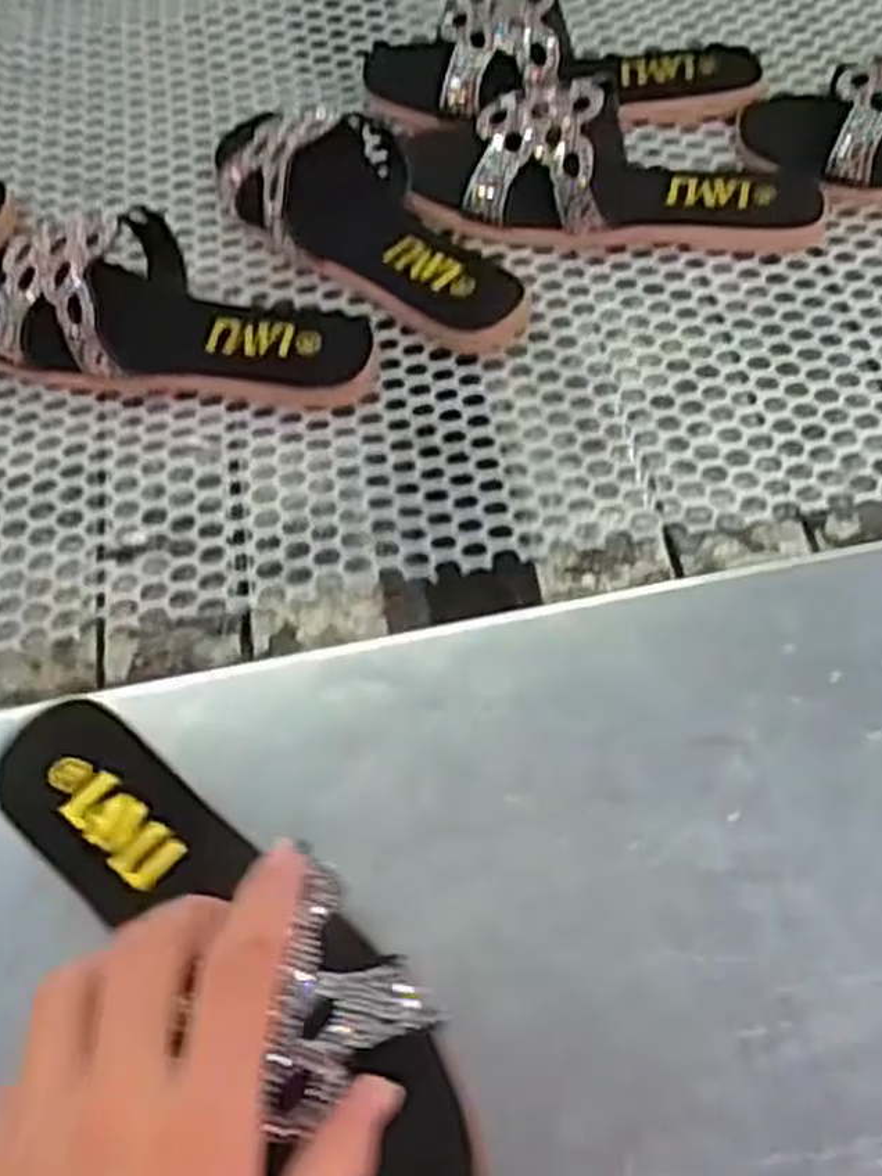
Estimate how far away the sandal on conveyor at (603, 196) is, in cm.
60.7
